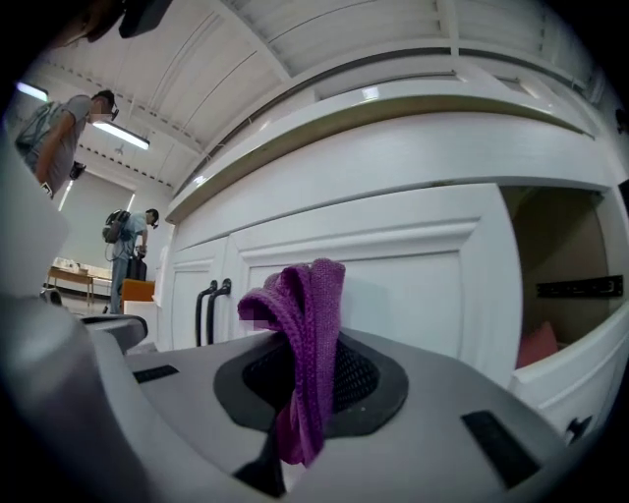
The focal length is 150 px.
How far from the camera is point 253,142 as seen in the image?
0.563 feet

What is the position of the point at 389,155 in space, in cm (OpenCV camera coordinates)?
(6.6, -8.5, 10.9)

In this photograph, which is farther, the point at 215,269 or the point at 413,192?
the point at 215,269

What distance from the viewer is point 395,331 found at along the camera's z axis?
8.7 cm

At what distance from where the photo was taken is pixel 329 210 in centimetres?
12.4

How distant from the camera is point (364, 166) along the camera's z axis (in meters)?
0.118

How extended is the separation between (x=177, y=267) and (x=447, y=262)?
45.2 cm

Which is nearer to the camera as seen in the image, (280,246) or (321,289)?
(321,289)

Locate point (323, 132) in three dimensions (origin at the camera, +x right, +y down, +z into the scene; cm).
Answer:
(1.1, -13.7, 14.2)

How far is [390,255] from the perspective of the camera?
9.9cm

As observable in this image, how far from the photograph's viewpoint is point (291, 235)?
0.137 m

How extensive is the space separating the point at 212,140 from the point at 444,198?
10.212 feet

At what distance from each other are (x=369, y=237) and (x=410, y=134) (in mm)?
112

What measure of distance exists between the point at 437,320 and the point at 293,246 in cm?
12.6

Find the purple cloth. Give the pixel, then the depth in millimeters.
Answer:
[306, 295], 78 millimeters

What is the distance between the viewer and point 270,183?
171mm

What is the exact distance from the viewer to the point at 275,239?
14.5cm
